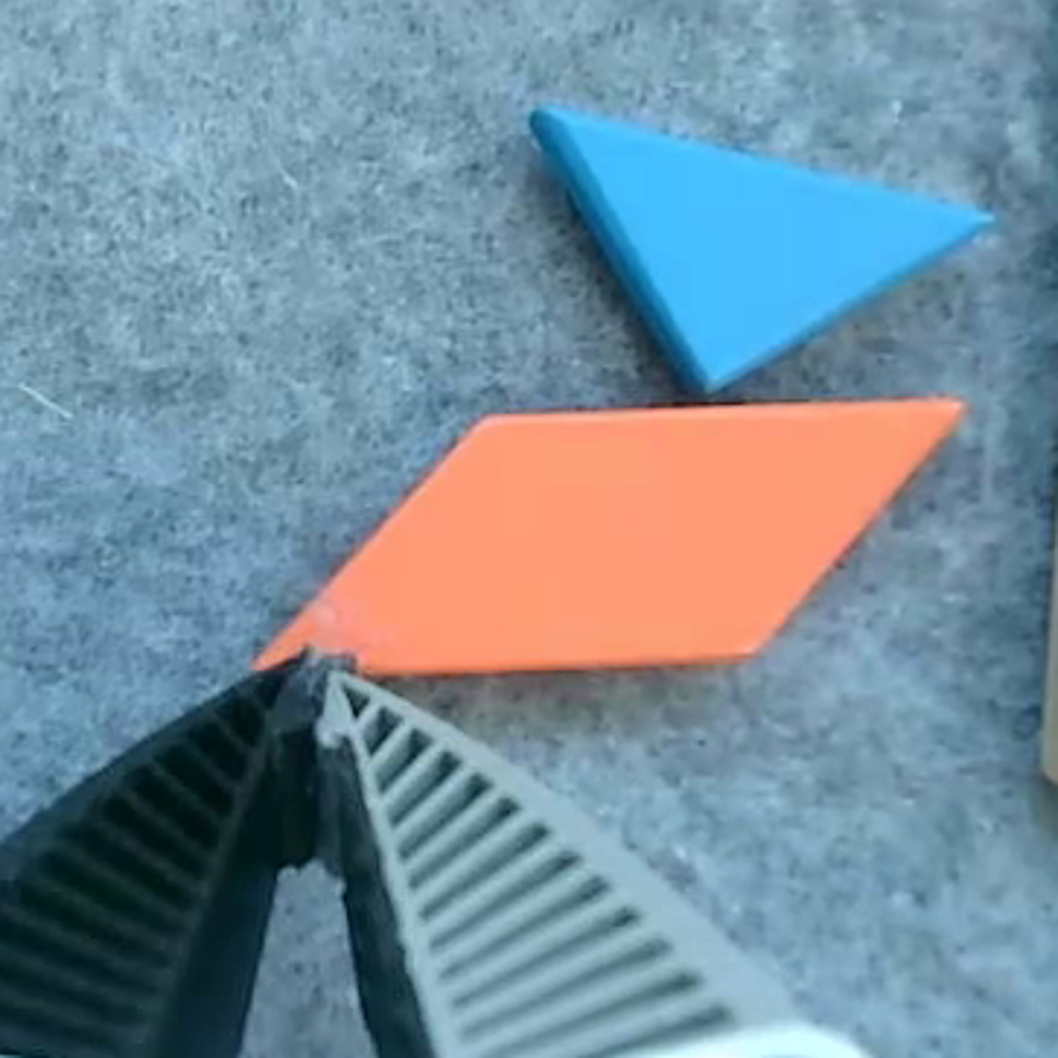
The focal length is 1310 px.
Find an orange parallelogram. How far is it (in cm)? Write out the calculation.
Pixel: (619, 543)
Edges: (604, 412), (614, 668)
Span in the image = √((614 − 604)² + (668 − 412)²) = 256 px
Physical span ≈ 2.5 cm
Distance from the camera = focal length × physical span ÷ span in the image = 1310 × 2.5 ÷ 256 = 12.8 cm
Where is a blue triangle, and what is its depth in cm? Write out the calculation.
Pixel: (738, 240)
Edges: (704, 390), (761, 158)
Span in the image = √((761 − 704)² + (390 − 158)²) = 239 px
Physical span ≈ 2.4 cm
Distance from the camera = focal length × physical span ÷ span in the image = 1310 × 2.4 ÷ 239 = 13.2 cm
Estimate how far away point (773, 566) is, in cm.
12.7
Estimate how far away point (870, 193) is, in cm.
13.0
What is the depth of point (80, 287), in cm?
13.9
